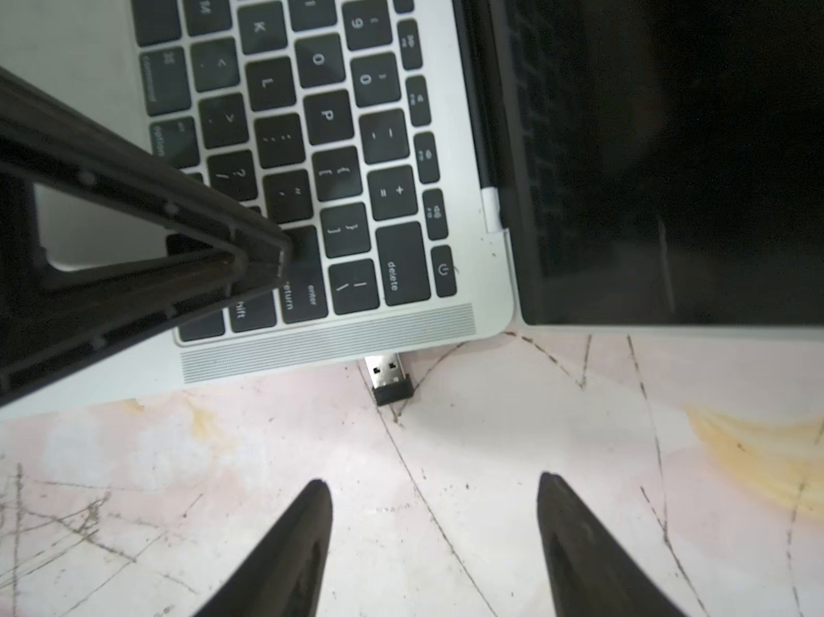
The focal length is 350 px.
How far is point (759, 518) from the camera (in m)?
0.135
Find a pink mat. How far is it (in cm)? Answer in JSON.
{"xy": [531, 436], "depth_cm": 13.5}
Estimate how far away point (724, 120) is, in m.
0.062
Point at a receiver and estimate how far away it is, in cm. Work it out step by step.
Pixel: (388, 379)
Opposite edges: (378, 355), (396, 401)
Apparent span = sqrt((396 - 378)^2 + (401 - 355)^2) = 49 px
Physical span: about 1.7 cm
Depth = focal length * physical span / apparent span = 350 * 1.7 / 49 = 12.1 cm
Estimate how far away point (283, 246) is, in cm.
10.7
